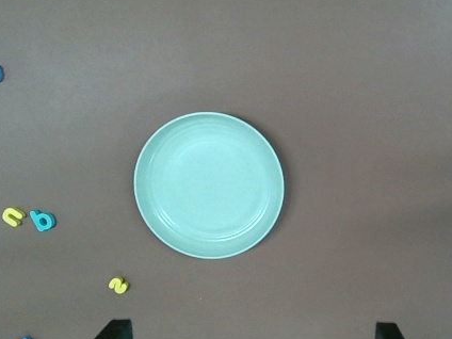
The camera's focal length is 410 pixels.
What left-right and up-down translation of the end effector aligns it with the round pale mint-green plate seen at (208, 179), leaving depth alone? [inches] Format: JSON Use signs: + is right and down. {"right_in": -3.5, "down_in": -0.6}
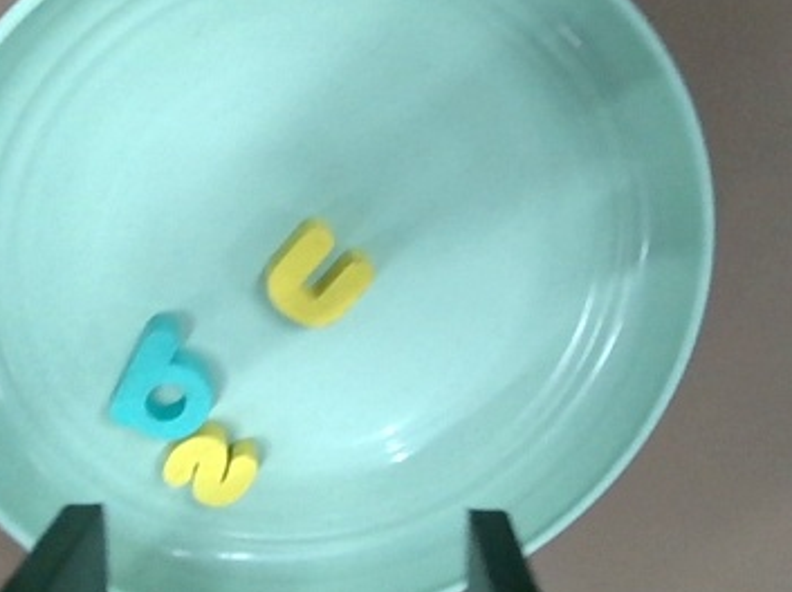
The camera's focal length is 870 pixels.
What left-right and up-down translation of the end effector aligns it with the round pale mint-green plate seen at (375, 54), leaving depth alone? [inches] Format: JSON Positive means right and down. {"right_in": 0.7, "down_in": -3.8}
